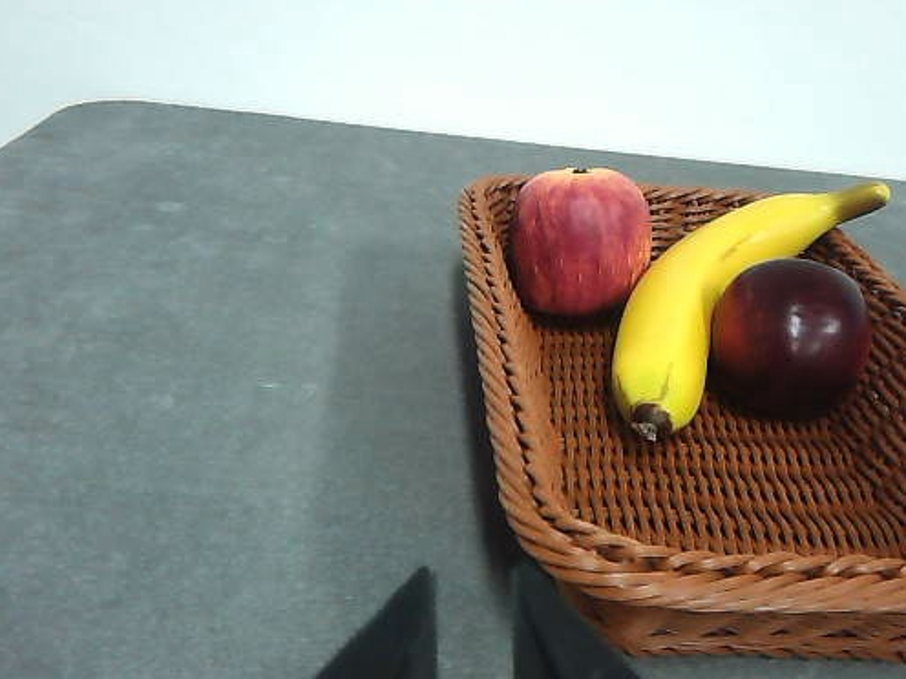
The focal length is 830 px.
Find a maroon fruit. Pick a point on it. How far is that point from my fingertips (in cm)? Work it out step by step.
Where the fingertips would meet: pixel (482, 590), depth ~ 12.3 cm
Maroon fruit: pixel (791, 333), depth ~ 33.4 cm
Forward = object depth - fingertip depth = 33.4 - 12.3 = 21.1 cm
Right of the fingertips ~ 12.6 cm
Down from the fingertips ~ -5.3 cm
Total distance = sqrt(forward**2 + right**2 + down**2) = sqrt(21.1**2 + 12.6**2 + (-5.3)**2) = 25.1 cm
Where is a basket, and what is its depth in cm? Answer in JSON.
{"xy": [554, 501], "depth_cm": 22.5}
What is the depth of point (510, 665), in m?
0.250
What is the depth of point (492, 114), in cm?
69.8
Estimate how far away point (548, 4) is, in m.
0.651
